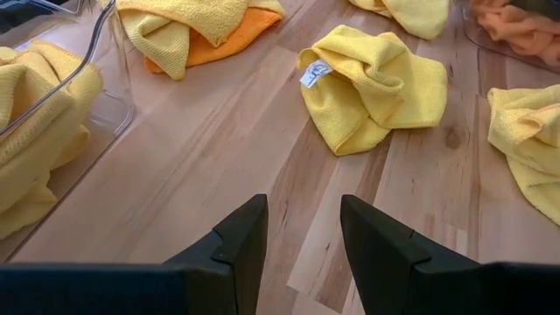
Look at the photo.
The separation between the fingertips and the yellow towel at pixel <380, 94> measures 199 mm.
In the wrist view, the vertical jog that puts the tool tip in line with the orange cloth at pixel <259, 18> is 100 mm up.
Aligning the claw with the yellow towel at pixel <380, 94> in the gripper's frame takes 83 mm right and 21 mm up.
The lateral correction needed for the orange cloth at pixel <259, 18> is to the left.
